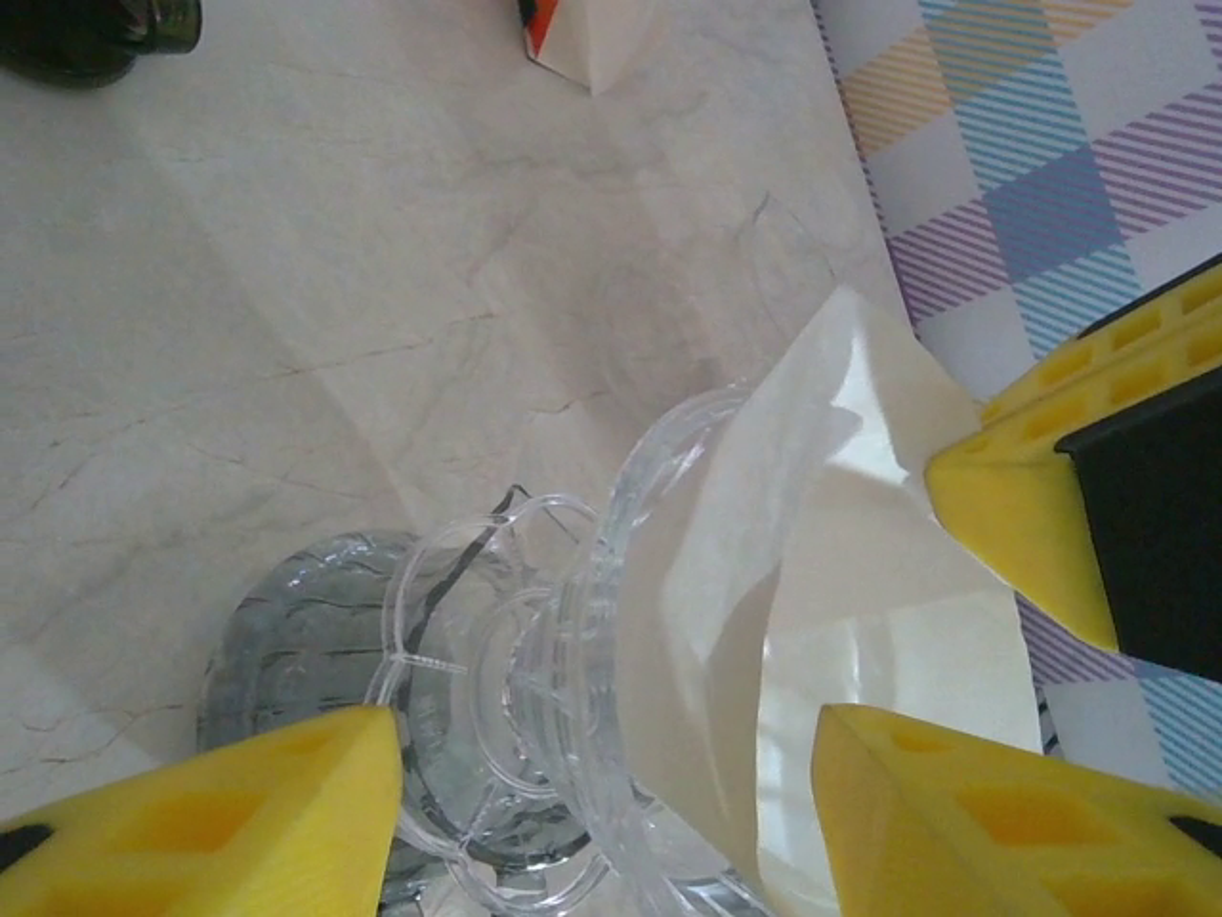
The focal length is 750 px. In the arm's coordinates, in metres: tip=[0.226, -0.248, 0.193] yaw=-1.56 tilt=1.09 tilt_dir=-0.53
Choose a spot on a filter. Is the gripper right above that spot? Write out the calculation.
Filter: pixel (841, 574)
Going straight down, the gripper lands at: (169, 769)
Gap right in the image ≈ 0.059 m
Gap up in the image ≈ 0.031 m
Image right, in the arm's axes = (cos(yaw), sin(yaw)) = (cos(-1.56), sin(-1.56)) = (0.011, -1.000)
Image up, in the arm's axes = (-sin(yaw), cos(yaw)) = (1.000, 0.011)
Move = gap right * image right + gap up * image up = 0.059 * (0.011, -1.000) + 0.031 * (1.000, 0.011) = (0.032, -0.059) m
Goal = tip + move = (0.226, -0.248) + (0.032, -0.059) = (0.258, -0.307) m
Distance to move = sqrt(0.032^2 + (-0.059)^2) = 0.067 m
Lined up (within 0.02 m)? 0.067 >= 0.02, so no
